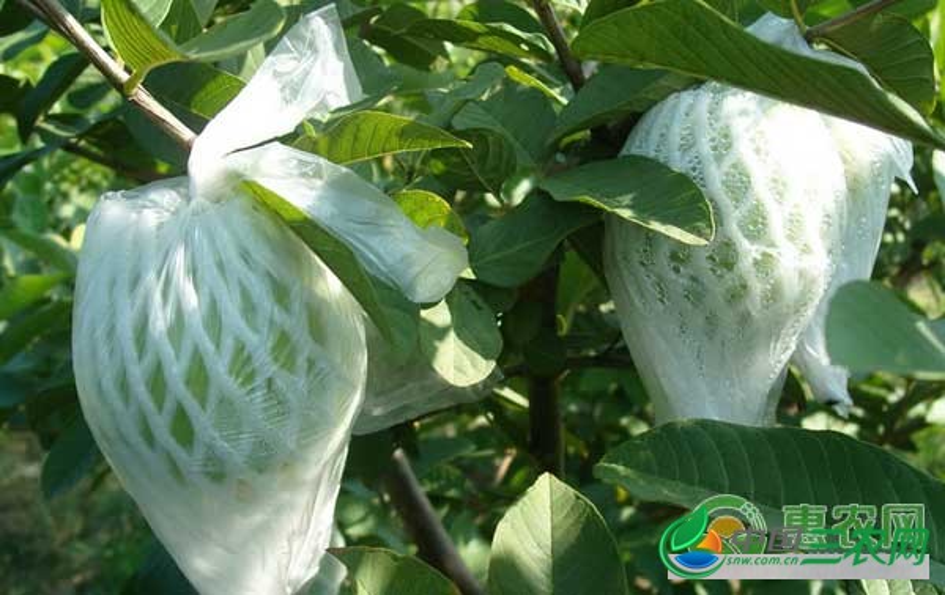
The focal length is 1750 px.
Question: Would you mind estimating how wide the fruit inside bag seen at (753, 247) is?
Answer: 9.9 cm.

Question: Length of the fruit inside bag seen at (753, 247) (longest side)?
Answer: 14.4 cm.

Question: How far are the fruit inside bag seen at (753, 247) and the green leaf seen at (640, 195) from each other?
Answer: 4.6 cm.

